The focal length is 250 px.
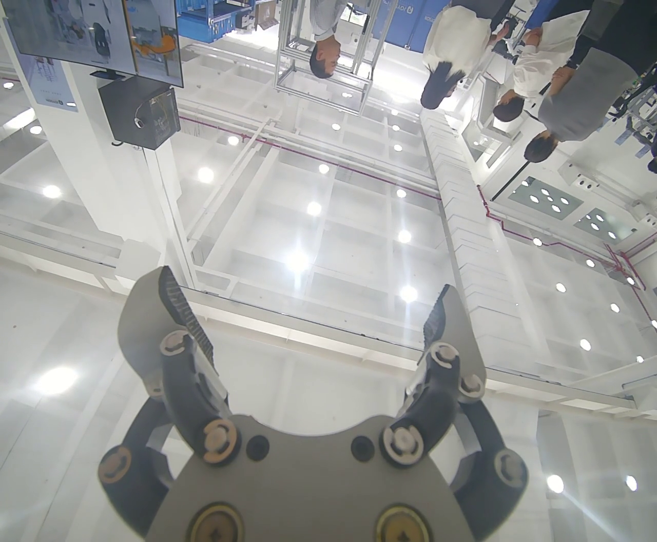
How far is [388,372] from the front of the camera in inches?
109.99

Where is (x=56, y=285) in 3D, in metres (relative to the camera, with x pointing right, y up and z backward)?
(-2.959, -0.130, -2.607)

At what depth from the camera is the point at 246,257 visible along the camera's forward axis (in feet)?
10.759

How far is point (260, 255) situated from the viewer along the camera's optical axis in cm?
329.9

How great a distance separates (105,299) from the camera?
104.80 inches

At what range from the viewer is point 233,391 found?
8.208 ft

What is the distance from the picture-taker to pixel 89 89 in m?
1.309

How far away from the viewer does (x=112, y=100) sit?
132.2 cm

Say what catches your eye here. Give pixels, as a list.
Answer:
- blue banner [405,26]

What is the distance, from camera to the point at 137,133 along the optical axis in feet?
4.732
